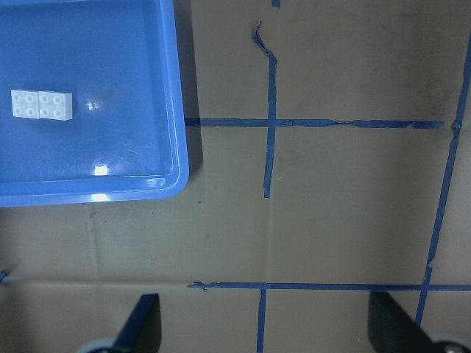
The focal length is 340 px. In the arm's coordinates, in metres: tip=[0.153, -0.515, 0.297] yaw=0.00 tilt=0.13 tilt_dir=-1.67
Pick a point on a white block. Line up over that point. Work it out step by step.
White block: pixel (25, 106)
Spot straight below the gripper: (249, 170)
Gap right in the image ≈ -0.271 m
Gap up in the image ≈ 0.090 m
Image right, in the arm's axes = (cos(yaw), sin(yaw)) = (cos(0.00), sin(0.00)) = (1.000, 0.000)
Image up, in the arm's axes = (-sin(yaw), cos(yaw)) = (0.000, 1.000)
Move = gap right * image right + gap up * image up = -0.271 * (1.000, 0.000) + 0.090 * (0.000, 1.000) = (-0.271, 0.090) m
New position = tip + move = (0.153, -0.515) + (-0.271, 0.090) = (-0.118, -0.425) m
Distance to move = sqrt((-0.271)^2 + 0.090^2) = 0.286 m
Already lined up (within 0.02 m)? 0.286 >= 0.02, so no
